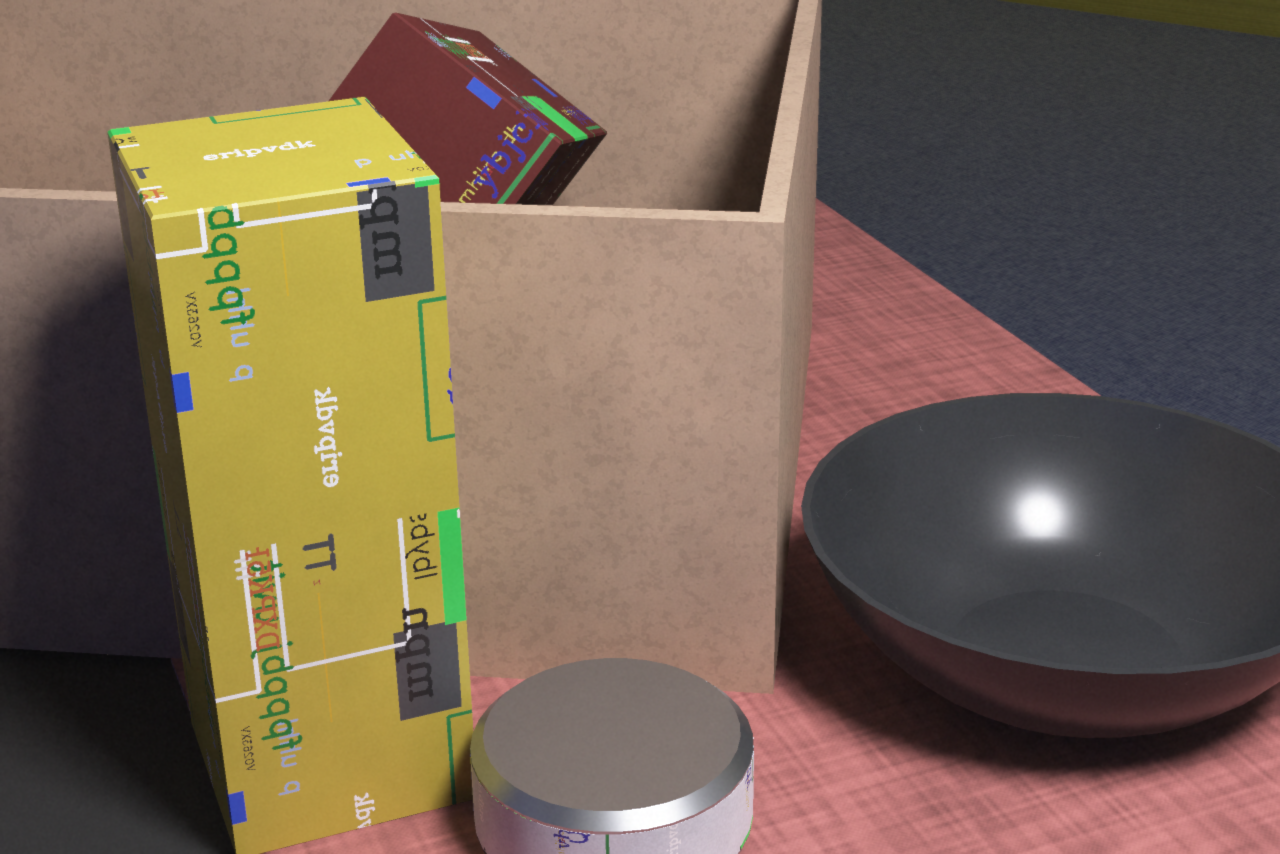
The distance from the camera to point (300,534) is 549 mm.
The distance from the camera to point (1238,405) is 2288 mm.
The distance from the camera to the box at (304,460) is 540 mm.
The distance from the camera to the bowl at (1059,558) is 721 mm.
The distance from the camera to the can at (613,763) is 572 mm.
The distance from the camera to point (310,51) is 886 mm.
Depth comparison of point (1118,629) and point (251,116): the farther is point (1118,629).
